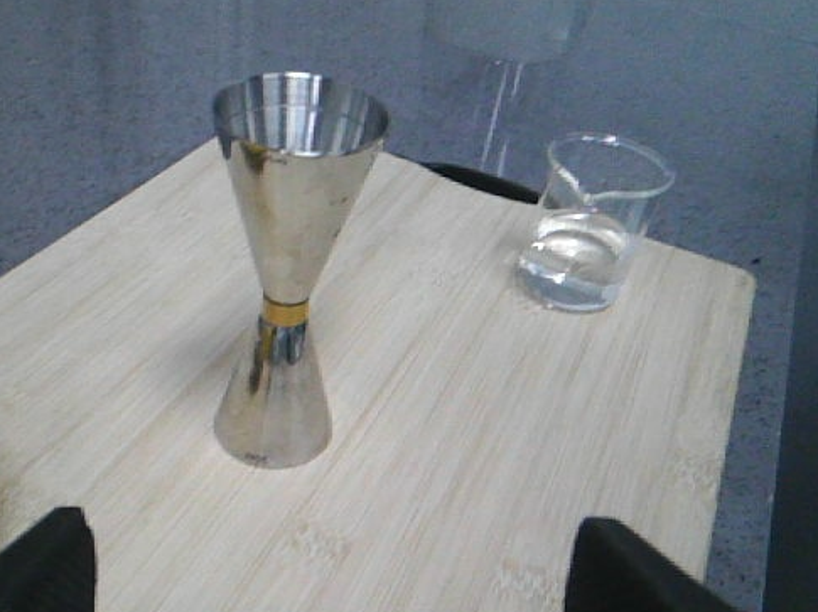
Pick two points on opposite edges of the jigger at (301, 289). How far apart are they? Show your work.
Real size: about 12.3 cm
Edges: (301, 73), (301, 462)
Size in the image = 462 - 73 = 389 px
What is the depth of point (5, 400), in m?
0.279
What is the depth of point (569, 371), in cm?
32.4
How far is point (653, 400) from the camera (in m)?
0.316
